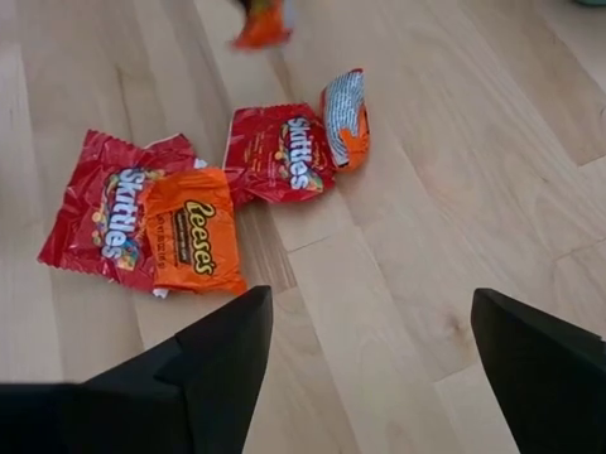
If you extend the line from the red candy pack at pixel column 279, row 168 through the orange pack at pixel column 187, row 199 beyond the orange pack at pixel column 187, row 199, does it keep heading left or right horizontally?
left
If this photo were mirrored left-to-right, would the red candy pack at pixel column 279, row 168 then appear to the left of the orange pack at pixel column 187, row 199?
yes
